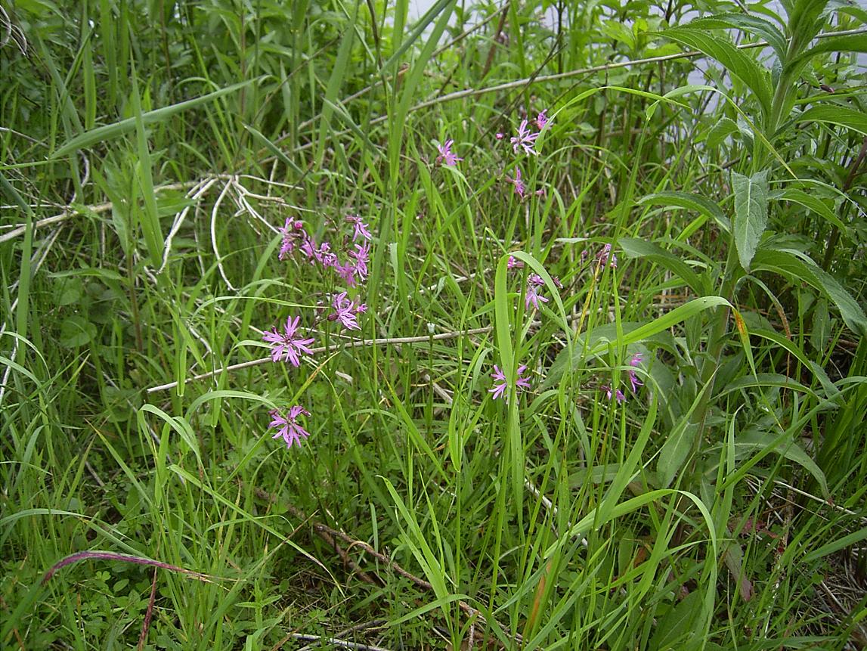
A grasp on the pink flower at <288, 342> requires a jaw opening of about 42 mm.
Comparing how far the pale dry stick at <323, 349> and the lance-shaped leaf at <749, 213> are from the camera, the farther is the pale dry stick.
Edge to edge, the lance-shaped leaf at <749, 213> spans 26 mm.
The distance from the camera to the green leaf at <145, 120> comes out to 1169 mm.
